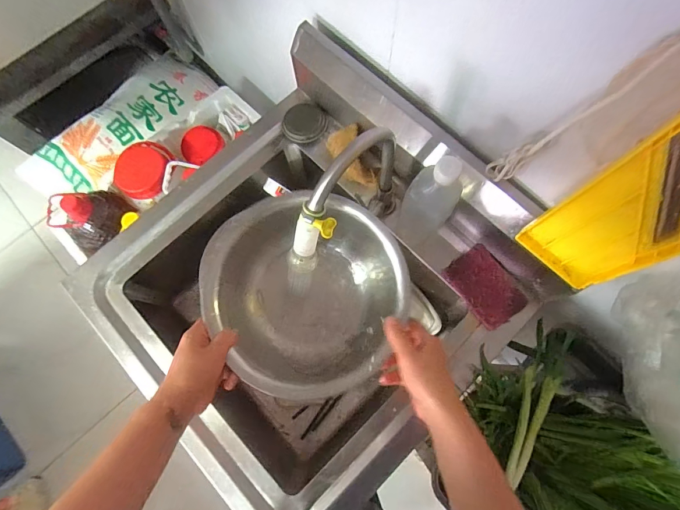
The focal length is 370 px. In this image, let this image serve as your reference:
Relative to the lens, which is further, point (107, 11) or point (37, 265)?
point (37, 265)

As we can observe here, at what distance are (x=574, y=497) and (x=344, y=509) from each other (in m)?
0.318

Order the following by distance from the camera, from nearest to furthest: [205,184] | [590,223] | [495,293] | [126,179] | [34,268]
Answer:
[590,223] < [495,293] < [205,184] < [126,179] < [34,268]

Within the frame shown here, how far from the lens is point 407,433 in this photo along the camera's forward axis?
0.569 metres

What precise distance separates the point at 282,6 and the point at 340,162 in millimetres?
808

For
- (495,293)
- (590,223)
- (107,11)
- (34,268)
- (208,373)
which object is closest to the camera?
(590,223)

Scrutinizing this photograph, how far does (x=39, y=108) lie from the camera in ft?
3.998

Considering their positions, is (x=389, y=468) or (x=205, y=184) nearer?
(x=389, y=468)

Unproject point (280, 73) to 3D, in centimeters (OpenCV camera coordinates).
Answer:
(-18.0, -54.8, 112.4)

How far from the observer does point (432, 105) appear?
0.559m

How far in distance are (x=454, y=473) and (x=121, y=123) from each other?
1370mm

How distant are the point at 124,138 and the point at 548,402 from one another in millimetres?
1367

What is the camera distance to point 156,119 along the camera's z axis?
4.069 feet

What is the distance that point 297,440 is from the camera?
0.748 meters

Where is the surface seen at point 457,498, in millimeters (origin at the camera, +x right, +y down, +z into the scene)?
(124, 257, 394)

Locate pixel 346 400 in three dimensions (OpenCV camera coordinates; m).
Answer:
(0.012, 0.297, 0.763)

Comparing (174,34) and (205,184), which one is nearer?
(205,184)

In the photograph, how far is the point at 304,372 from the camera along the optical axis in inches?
20.58

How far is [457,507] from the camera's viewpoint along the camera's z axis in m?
0.392

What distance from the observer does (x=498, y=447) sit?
21.90 inches

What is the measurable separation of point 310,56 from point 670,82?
497 mm

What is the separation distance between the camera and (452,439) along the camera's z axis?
1.345 feet

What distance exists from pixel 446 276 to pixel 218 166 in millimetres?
456
